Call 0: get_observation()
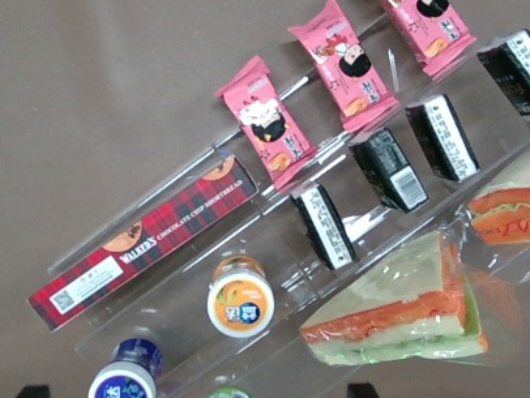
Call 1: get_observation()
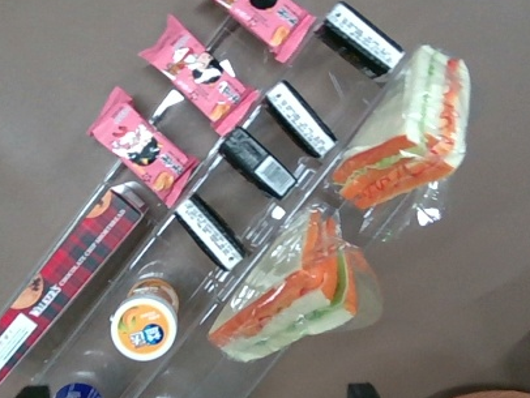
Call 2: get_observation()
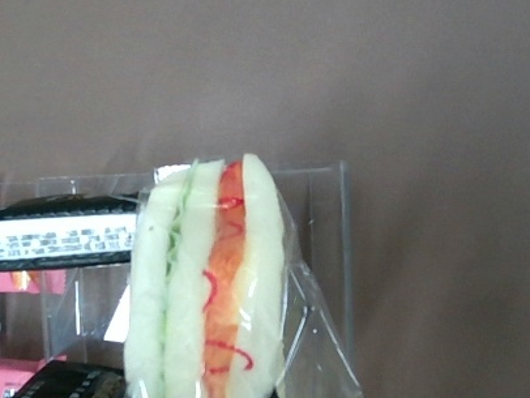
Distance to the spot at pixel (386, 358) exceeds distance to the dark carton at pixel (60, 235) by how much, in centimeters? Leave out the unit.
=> 13.6
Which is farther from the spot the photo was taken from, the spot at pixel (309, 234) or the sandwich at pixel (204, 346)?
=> spot at pixel (309, 234)
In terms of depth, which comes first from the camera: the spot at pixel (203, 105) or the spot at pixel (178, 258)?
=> spot at pixel (178, 258)
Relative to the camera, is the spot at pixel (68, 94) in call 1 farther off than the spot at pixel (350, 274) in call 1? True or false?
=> True.
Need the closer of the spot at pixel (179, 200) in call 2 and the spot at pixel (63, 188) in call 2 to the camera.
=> spot at pixel (179, 200) in call 2
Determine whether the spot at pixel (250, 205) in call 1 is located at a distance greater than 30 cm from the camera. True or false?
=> True.
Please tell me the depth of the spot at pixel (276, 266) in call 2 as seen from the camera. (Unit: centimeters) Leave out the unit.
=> 15.1
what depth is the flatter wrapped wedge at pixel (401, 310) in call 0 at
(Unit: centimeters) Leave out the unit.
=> 35.5
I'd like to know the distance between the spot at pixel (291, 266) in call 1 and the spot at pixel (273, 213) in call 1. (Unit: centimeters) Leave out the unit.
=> 21.6
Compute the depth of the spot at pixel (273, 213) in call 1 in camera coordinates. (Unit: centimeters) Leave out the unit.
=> 57.3
